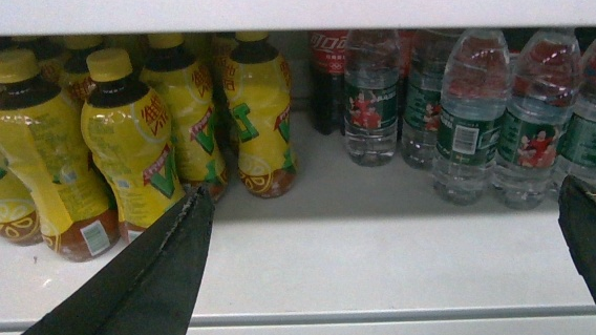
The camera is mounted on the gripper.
<question>Could you estimate how far the red-labelled cola bottle at (x=328, y=81) is from the fingertips of the gripper (cm)? Spell it out.</question>
<answer>forty-three centimetres</answer>
